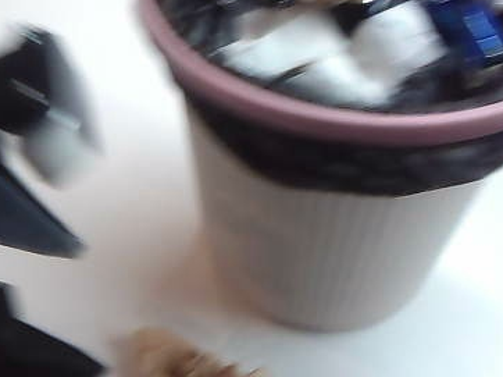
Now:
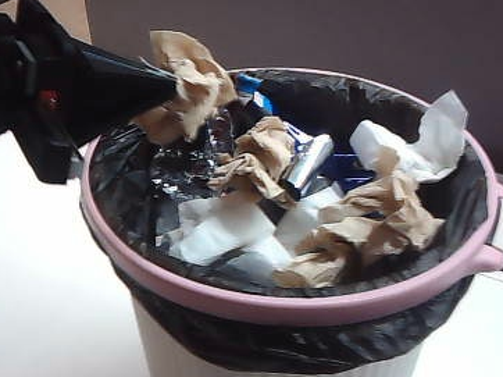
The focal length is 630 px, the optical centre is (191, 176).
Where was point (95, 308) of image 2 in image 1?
[142, 128]
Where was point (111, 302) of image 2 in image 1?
[159, 124]
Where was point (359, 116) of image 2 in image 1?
out of view
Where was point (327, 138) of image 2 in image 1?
out of view
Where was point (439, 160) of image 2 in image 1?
out of view
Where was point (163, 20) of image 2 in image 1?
out of view
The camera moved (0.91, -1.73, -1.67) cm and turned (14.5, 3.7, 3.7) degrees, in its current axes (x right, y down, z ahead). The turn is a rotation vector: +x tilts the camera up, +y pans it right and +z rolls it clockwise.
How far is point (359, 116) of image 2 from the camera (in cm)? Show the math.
Match in image 1: out of view, so can't triangulate
Depth by eye ≈ 45.8 cm
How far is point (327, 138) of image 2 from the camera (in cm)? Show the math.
Match in image 1: out of view, so can't triangulate
Depth by eye ≈ 39.4 cm
